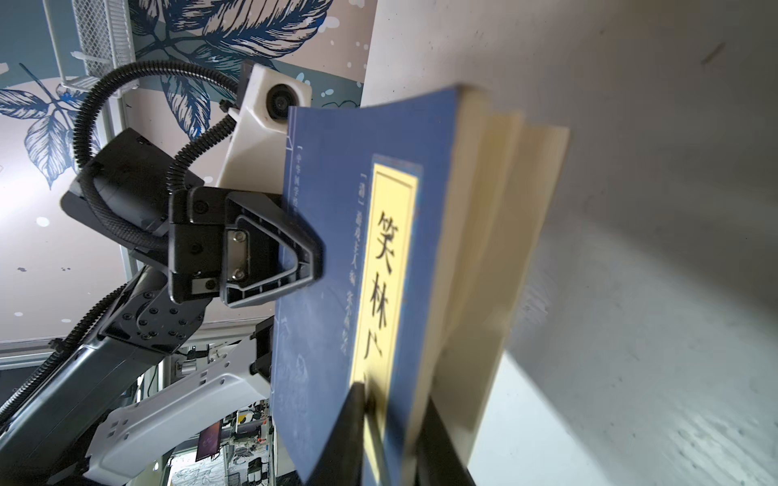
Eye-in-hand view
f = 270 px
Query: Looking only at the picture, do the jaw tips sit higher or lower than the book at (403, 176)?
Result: Lower.
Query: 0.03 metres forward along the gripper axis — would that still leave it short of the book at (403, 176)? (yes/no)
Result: No.
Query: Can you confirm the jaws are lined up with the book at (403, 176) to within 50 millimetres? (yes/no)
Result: No.
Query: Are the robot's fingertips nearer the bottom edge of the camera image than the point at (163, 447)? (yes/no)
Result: No.
